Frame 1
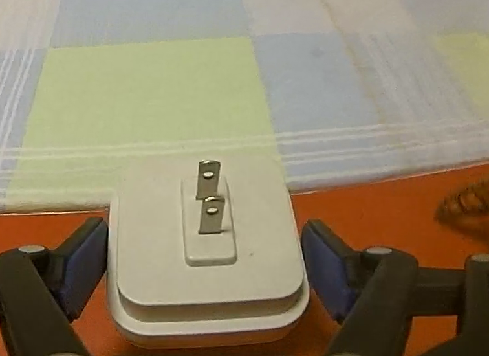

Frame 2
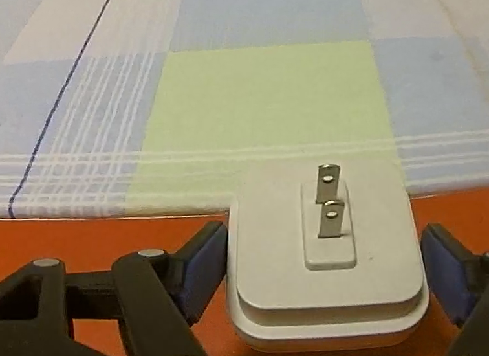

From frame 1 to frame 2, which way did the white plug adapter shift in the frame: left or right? right
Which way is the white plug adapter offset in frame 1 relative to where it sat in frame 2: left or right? left
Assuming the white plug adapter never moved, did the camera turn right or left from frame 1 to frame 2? left
